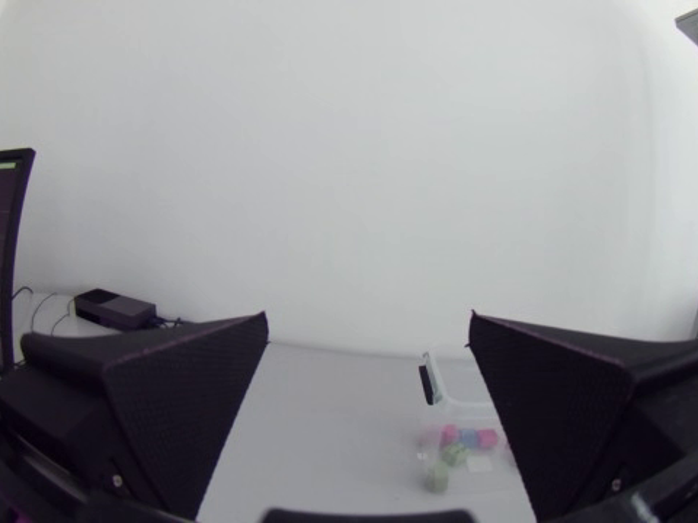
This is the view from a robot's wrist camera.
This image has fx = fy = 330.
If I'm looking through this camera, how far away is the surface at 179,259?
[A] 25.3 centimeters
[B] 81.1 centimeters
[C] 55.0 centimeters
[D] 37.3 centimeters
[B] 81.1 centimeters
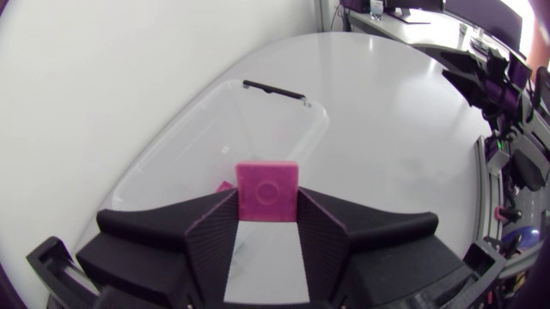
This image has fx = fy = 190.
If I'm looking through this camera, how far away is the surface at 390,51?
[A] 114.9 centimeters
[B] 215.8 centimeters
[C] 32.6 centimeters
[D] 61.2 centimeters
[D] 61.2 centimeters
